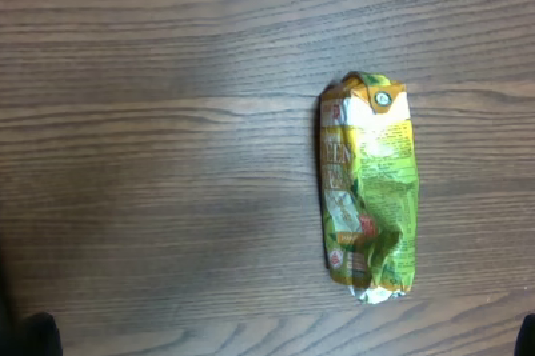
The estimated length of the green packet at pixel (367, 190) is 14.4 cm.
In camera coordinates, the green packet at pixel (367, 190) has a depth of 25.9 cm.
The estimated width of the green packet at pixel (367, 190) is 6.7 cm.
